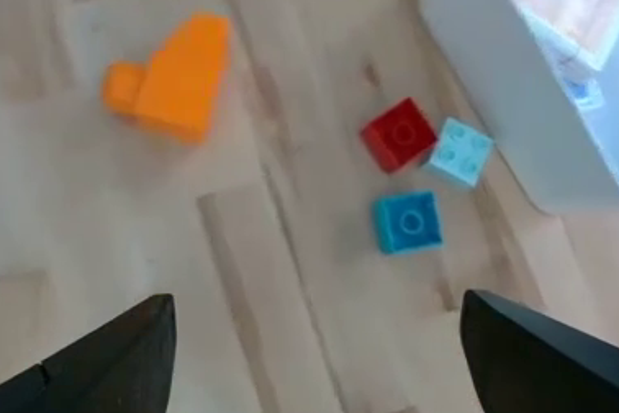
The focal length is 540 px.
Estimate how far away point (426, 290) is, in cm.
32.3
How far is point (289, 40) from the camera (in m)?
0.325
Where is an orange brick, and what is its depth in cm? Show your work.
Location: (169, 79)
Edges: (167, 132), (203, 13)
Apparent span = √((203 - 167)² + (132 - 13)²) = 124 px
Actual span ≈ 6.7 cm
Depth = focal length × actual span / apparent span = 540 × 6.7 / 124 = 29.2 cm
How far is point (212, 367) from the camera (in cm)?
29.8
